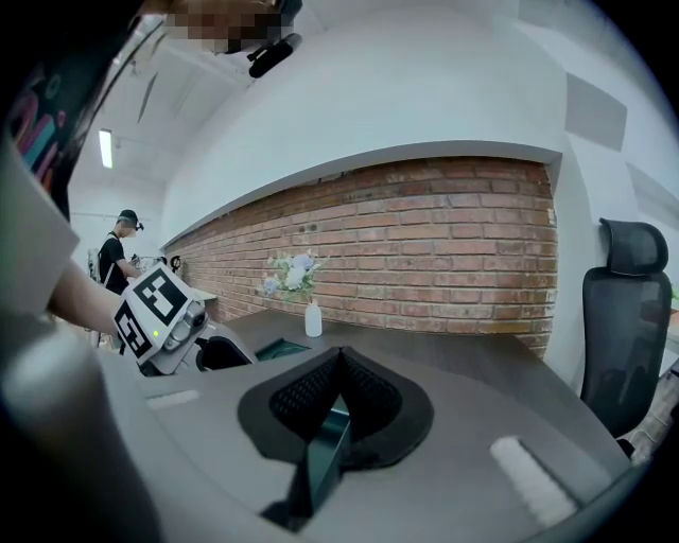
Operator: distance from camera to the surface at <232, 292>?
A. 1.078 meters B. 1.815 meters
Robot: A. 1.078 meters
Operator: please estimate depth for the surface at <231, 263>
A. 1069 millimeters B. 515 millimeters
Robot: A. 1069 millimeters
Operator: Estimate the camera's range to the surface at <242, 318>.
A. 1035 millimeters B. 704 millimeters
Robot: B. 704 millimeters
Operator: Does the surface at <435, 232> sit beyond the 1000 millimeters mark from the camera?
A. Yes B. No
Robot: B. No
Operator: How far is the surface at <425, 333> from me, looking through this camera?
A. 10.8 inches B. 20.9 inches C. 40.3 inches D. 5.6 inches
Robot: B. 20.9 inches
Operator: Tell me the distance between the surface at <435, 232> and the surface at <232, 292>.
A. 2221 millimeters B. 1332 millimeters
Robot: B. 1332 millimeters
